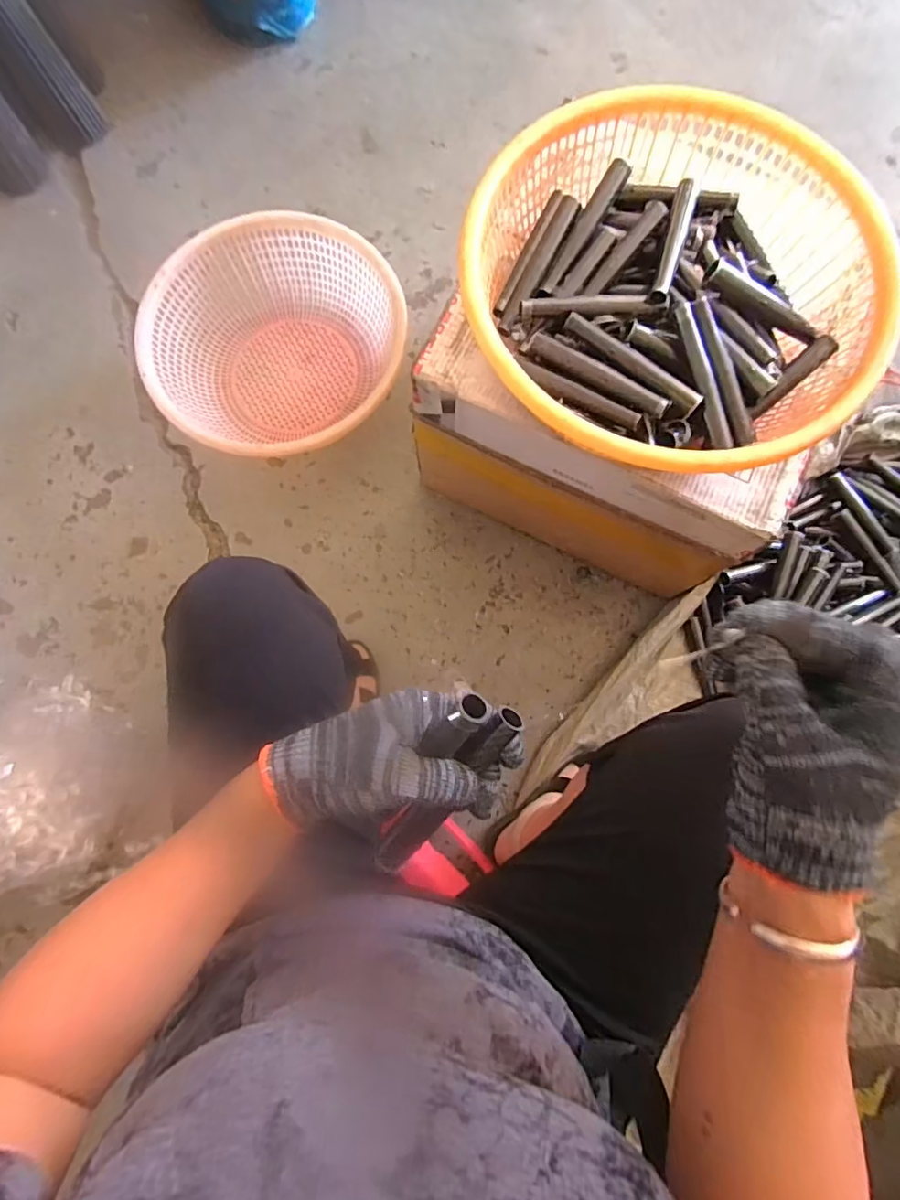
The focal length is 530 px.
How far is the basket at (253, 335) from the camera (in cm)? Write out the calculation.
Edges: (133, 335), (408, 335)
True span ≈ 44.7 cm
Apparent span = 408 - 133 = 275 px
Depth = focal length * true span / apparent span = 530 * 44.7 / 275 = 86.1 cm
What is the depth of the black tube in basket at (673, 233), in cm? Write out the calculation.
Edges: (690, 178), (659, 303)
True span ≈ 12.8 cm
Apparent span = sqrt((690 - 659)^2 + (303 - 178)^2) = 129 px
Depth = focal length * true span / apparent span = 530 * 12.8 / 129 = 52.6 cm
